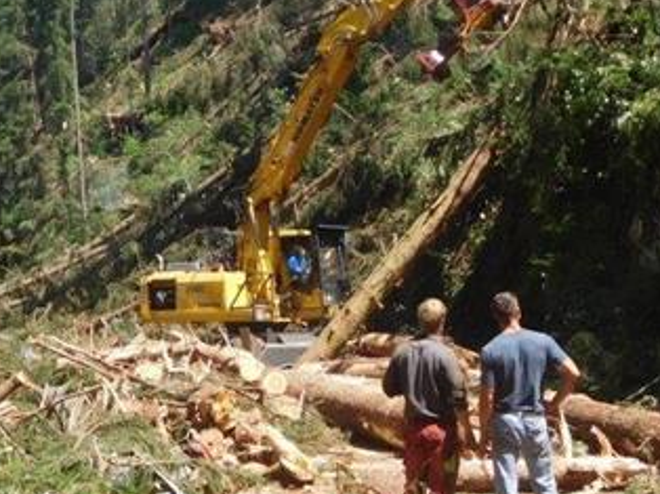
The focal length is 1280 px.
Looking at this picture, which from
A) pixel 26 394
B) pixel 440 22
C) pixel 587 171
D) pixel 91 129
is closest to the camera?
pixel 26 394

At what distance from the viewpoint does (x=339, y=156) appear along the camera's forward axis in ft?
82.0

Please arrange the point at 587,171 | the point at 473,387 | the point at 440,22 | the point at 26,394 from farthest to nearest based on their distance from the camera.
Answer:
the point at 440,22 → the point at 587,171 → the point at 473,387 → the point at 26,394

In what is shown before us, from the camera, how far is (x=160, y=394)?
1107 centimetres

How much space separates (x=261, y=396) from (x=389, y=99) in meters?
13.0

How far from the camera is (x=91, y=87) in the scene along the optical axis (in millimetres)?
61985

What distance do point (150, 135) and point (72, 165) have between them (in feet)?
11.0

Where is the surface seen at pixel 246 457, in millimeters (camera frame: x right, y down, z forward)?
(-700, 1771, 10756)

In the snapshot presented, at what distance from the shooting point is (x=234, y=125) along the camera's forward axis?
134 ft

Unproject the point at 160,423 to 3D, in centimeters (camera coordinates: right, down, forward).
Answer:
(-132, 137, 992)

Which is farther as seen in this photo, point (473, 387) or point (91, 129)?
point (91, 129)

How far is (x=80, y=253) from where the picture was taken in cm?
3881

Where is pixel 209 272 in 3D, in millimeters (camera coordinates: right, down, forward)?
(-1711, 357, 18091)

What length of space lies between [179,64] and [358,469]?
162 feet

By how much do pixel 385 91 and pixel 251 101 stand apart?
16.9 meters

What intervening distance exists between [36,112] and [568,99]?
129 feet

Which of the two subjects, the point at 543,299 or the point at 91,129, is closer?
the point at 543,299

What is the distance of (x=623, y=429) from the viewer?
11.4 metres

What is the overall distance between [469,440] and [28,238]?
1602 inches

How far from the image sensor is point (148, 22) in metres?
65.4

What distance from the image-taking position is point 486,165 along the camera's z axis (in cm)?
1845

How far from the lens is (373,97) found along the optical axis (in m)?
25.6

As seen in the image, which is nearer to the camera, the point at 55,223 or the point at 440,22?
the point at 440,22
